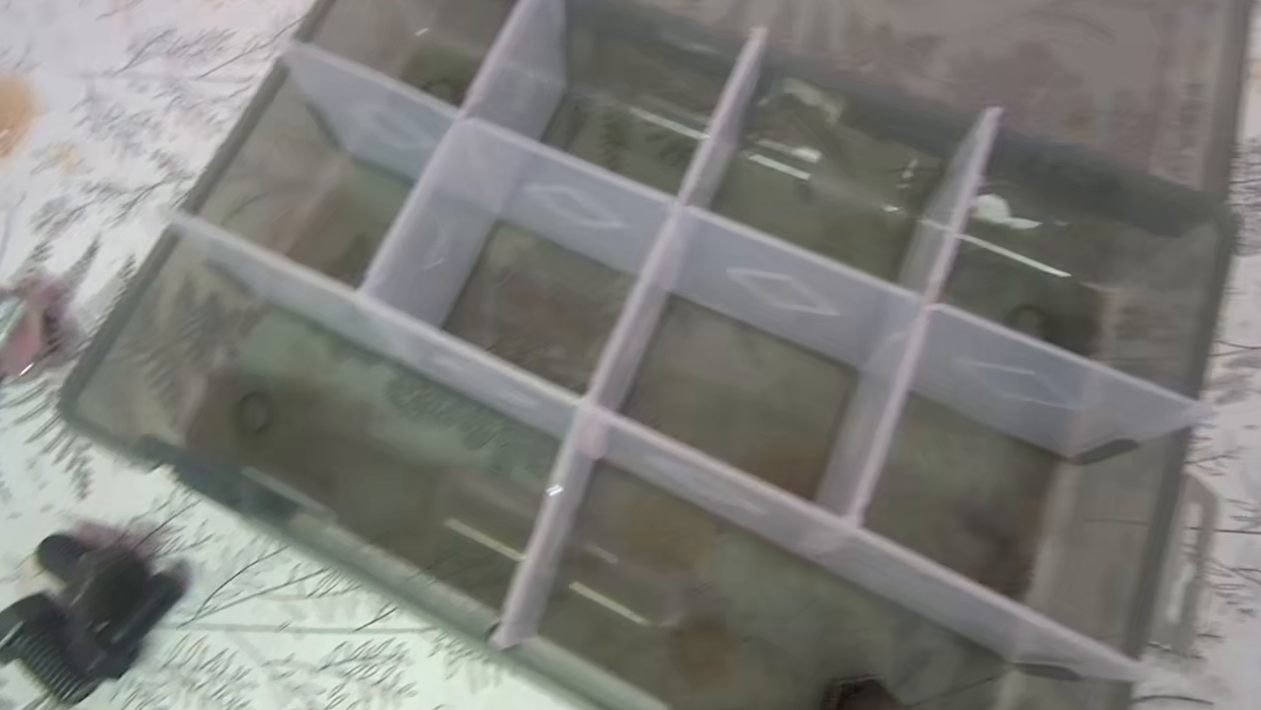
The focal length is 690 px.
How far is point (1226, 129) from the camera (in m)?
0.252
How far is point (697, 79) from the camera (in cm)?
24.5
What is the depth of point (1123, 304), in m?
0.238
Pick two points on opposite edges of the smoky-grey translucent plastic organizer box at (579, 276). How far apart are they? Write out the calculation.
Actual span ~ 29.9 cm
Endpoints: (258, 96), (1157, 601)
Span in pixels = sqrt((1157 - 258)**2 + (601 - 96)**2) = 1031 px
